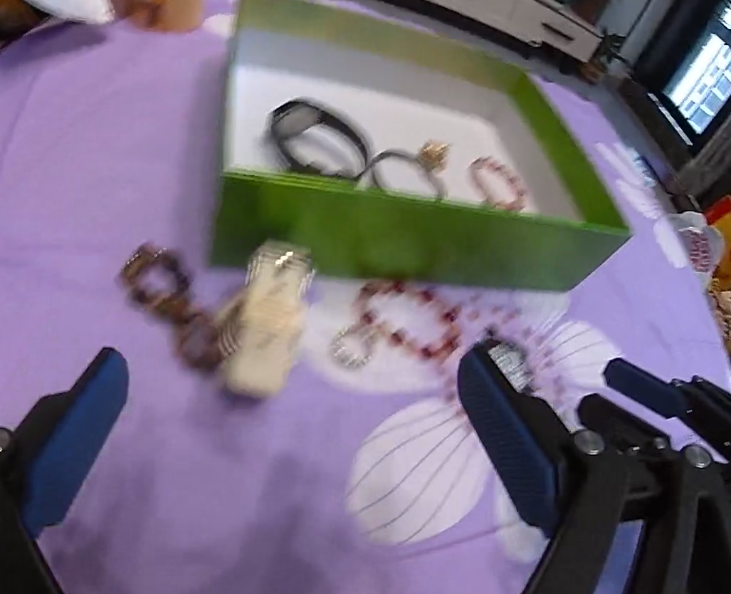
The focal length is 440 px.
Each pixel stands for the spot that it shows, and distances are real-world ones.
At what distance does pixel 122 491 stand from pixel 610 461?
0.569 ft

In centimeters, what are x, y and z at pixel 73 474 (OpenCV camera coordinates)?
(-5.9, 4.1, 7.2)

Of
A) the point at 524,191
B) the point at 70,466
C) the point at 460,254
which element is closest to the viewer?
the point at 70,466

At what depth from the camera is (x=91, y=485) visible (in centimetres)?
14.5

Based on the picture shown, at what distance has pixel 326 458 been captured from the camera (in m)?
0.196

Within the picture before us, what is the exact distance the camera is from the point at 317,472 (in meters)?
0.191

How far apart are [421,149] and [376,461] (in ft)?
0.805

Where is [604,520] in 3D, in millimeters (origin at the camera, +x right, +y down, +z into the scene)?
(41, 38, 59)

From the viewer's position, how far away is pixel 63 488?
67 millimetres

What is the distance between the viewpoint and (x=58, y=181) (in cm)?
20.1

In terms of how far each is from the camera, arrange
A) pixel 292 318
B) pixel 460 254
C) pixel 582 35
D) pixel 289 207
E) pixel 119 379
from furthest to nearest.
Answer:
pixel 582 35 → pixel 460 254 → pixel 289 207 → pixel 292 318 → pixel 119 379

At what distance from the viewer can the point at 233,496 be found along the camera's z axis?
171 millimetres

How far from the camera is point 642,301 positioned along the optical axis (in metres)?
0.375

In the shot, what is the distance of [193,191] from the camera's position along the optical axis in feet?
0.778

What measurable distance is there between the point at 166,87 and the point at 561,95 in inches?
22.76

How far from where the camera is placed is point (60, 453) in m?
0.067

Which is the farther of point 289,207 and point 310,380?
point 310,380

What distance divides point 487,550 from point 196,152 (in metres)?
0.294

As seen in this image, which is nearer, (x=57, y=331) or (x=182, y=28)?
(x=57, y=331)

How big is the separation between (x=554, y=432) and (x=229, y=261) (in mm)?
178

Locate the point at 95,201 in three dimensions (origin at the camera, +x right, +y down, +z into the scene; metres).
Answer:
(-0.151, -0.050, 0.207)

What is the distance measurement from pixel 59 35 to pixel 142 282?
26.5cm
